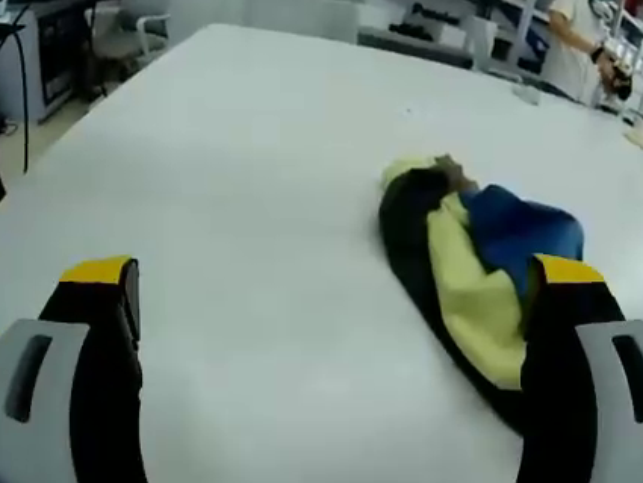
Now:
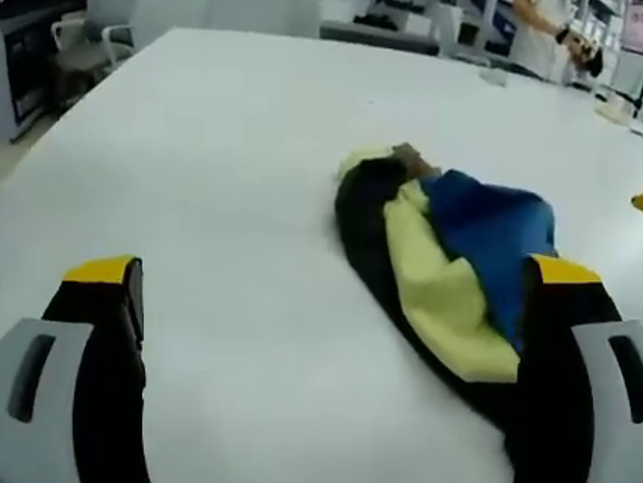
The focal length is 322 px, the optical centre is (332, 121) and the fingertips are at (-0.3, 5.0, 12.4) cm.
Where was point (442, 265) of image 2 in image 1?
[481, 276]
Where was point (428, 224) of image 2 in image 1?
[468, 236]
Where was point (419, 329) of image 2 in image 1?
[457, 336]
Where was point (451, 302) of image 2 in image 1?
[489, 311]
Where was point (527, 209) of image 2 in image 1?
[559, 227]
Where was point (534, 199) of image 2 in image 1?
[566, 217]
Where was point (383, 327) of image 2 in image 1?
[420, 333]
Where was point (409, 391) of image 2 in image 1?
[437, 396]
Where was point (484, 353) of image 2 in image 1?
[516, 361]
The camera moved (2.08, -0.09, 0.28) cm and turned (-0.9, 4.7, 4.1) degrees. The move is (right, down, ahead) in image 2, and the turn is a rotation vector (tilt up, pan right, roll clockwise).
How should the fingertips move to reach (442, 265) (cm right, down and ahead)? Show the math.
Same point in image 1: (481, 276)
Lens distortion: too large to triangulate
Depth by eye ≈ 20.6 cm
Right of the camera ≈ 8.0 cm
Down from the camera ≈ 10.4 cm
Offset = (right, down, depth) - fingertips = (8.0, 10.4, 20.6) - (-0.3, 5.0, 12.4) = (8.3, 5.4, 8.2) cm
Between the fingers? no
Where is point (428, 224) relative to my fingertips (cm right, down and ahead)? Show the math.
Same point in image 1: (468, 236)
Lens distortion: too large to triangulate
Depth by eye ≈ 25.5 cm
Right of the camera ≈ 8.2 cm
Down from the camera ≈ 8.8 cm
Offset = (right, down, depth) - fingertips = (8.2, 8.8, 25.5) - (-0.3, 5.0, 12.4) = (8.5, 3.8, 13.1) cm
Between the fingers? no
